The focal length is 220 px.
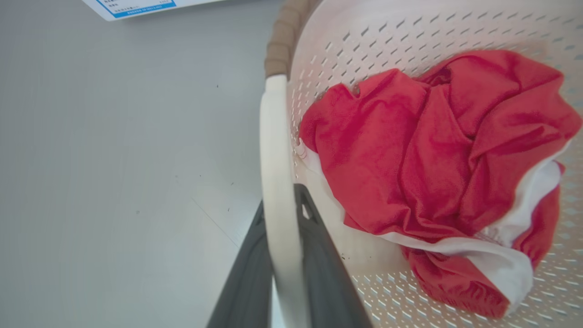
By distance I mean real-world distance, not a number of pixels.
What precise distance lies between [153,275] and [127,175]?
0.107 metres

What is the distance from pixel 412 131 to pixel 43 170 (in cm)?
37.3

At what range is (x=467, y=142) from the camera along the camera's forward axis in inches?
6.81

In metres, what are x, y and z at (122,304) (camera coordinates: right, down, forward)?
(-0.173, 0.153, 0.221)

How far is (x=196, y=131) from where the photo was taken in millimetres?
229

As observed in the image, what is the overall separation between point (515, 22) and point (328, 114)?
15.6cm

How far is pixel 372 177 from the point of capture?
20.5cm

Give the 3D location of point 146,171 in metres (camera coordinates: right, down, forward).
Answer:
(-0.147, 0.015, 0.227)

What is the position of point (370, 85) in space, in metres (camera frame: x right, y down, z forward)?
(0.073, -0.065, 0.201)

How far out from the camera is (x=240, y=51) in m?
0.230

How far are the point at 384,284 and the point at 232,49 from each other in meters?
0.269

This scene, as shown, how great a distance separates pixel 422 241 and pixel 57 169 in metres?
0.360

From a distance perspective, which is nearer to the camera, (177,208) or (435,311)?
(435,311)

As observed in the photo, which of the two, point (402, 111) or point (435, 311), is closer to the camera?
point (435, 311)

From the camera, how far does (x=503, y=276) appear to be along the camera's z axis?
136 millimetres

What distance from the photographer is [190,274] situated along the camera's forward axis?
0.227 meters

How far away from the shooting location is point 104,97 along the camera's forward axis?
0.739ft

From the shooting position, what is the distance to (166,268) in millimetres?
226

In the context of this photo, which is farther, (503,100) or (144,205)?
(144,205)

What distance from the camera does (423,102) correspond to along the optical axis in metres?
0.197

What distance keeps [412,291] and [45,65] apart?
0.421m
